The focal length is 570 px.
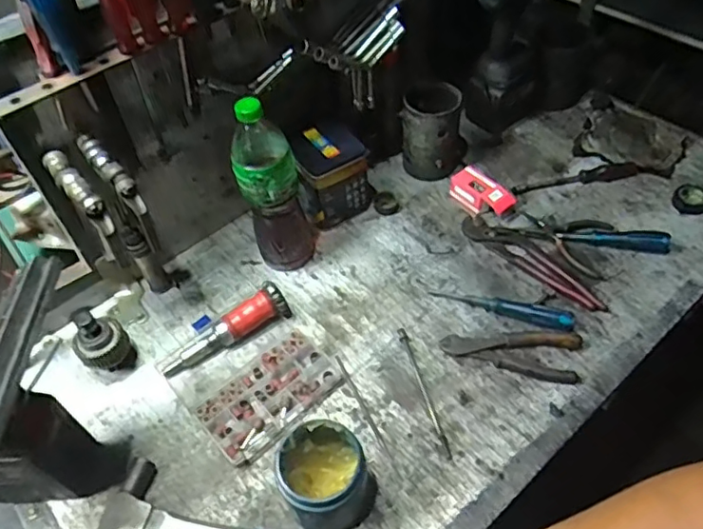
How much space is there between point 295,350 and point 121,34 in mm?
422

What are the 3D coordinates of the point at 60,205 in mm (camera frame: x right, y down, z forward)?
(-358, -72, 707)

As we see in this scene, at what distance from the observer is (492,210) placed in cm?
88.0

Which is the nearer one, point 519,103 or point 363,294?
point 363,294

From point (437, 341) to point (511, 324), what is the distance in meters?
0.104

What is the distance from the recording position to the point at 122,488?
654 mm

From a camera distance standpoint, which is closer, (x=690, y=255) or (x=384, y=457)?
(x=384, y=457)

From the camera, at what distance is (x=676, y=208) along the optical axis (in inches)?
34.72

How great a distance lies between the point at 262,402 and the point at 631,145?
0.730m

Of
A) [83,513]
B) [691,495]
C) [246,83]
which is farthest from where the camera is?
[246,83]

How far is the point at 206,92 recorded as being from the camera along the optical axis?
2.419 feet

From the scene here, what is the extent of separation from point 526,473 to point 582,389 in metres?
0.132

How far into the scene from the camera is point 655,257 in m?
0.827

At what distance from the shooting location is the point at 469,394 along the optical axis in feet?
2.361

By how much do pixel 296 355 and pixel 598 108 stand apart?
69.8cm

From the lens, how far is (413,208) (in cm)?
92.6

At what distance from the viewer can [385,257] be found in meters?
0.864

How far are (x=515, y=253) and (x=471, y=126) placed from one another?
30.3cm

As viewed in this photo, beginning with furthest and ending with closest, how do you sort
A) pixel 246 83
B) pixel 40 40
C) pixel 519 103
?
pixel 519 103, pixel 246 83, pixel 40 40

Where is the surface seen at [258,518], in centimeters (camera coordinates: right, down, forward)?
(-10.4, 28.3, 64.3)

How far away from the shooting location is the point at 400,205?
931mm

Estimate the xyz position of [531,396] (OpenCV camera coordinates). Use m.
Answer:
(0.223, 0.163, 0.712)

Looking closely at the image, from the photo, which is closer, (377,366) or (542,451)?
(542,451)
